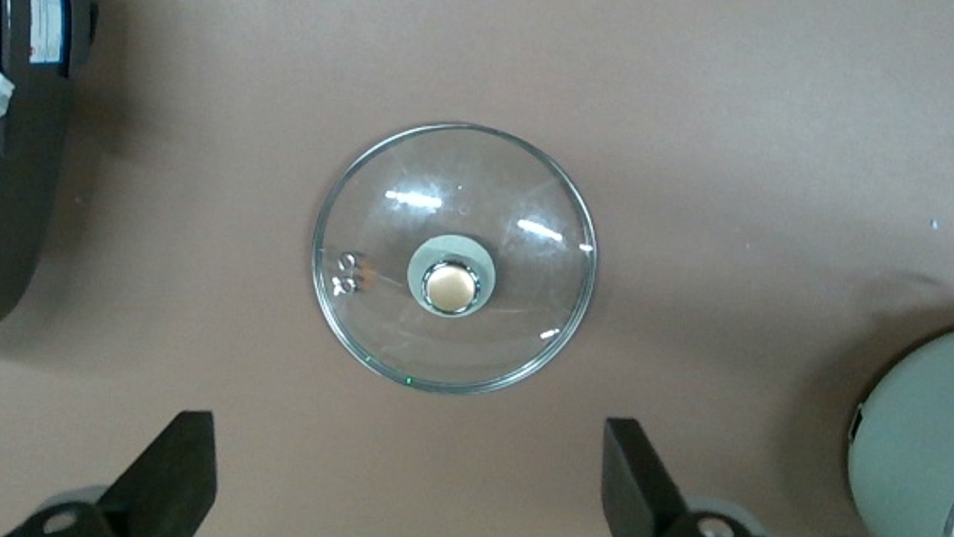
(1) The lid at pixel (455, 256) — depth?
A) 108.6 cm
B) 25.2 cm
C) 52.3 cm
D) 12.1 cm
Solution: C
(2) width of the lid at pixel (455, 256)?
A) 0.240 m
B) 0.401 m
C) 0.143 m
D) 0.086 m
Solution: A
